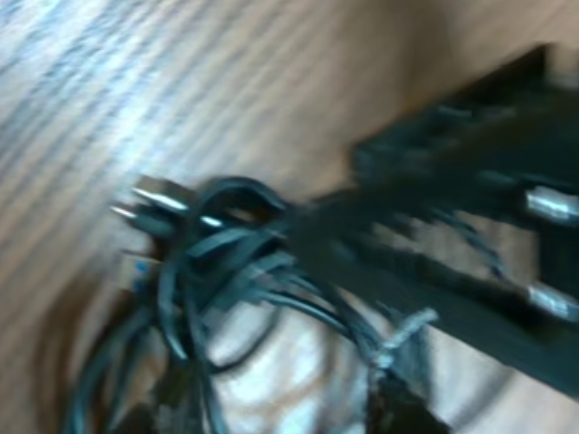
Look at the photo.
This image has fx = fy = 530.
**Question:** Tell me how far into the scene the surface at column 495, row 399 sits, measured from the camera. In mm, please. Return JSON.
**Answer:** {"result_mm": 245}

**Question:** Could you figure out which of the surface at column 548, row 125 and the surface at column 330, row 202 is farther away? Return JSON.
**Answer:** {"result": "surface at column 330, row 202"}

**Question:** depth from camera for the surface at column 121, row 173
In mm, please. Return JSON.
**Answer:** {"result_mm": 171}

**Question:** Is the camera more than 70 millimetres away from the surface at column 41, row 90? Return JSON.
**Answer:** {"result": true}

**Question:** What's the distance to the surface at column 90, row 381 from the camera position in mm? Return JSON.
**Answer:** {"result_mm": 170}

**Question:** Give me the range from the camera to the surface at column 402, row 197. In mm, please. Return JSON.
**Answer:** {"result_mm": 121}

